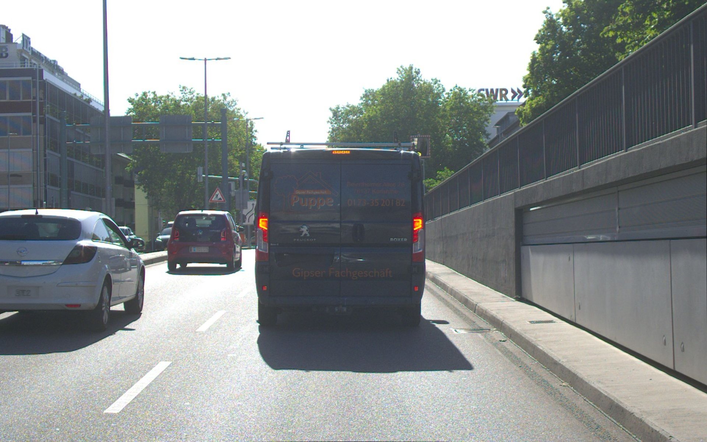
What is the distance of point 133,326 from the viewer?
15.6 m

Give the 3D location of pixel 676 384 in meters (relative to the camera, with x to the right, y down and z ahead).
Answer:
(2.48, 1.27, 9.62)

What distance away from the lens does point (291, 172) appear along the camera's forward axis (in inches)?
569

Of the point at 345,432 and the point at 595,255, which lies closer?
the point at 345,432

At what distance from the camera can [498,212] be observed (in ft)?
68.9

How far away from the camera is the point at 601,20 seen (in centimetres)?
5581

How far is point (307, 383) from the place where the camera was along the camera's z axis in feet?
35.7

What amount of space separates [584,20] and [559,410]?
4933 cm

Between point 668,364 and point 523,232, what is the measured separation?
7909 millimetres

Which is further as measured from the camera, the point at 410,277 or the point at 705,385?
the point at 410,277

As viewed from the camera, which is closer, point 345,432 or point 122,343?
point 345,432

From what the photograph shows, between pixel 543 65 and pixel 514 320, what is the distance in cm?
4355

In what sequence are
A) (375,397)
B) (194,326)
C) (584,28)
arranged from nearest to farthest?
(375,397)
(194,326)
(584,28)

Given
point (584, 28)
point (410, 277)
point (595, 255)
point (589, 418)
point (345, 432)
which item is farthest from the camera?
point (584, 28)

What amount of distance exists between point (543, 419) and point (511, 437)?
723mm

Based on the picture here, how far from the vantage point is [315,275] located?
14431 mm

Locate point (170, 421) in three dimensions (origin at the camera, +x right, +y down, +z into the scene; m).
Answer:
(-1.28, 1.44, 8.94)

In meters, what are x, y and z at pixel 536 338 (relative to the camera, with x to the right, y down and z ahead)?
(1.93, 1.27, 13.16)

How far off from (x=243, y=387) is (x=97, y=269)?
3981 millimetres

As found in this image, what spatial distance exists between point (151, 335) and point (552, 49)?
148 feet

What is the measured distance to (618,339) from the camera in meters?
12.0

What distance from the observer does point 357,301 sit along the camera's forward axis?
47.5ft

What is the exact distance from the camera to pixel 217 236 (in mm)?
29803
